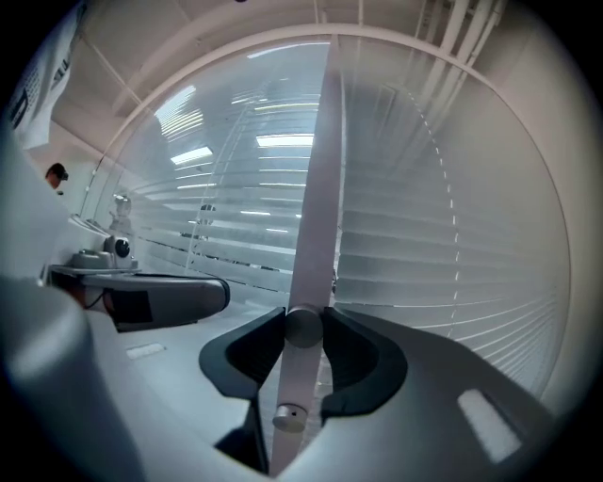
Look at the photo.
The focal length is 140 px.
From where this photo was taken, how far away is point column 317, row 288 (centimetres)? Somewhere near 11.0 centimetres.
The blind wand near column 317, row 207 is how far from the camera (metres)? The blind wand near column 317, row 207 sits about 0.119 metres away.
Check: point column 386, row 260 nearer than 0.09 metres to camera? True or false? false
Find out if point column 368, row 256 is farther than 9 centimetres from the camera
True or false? true
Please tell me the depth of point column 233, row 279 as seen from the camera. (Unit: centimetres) The camera is 18.8 centimetres from point column 233, row 279.
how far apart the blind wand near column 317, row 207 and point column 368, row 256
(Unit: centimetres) roughly 9.7 centimetres
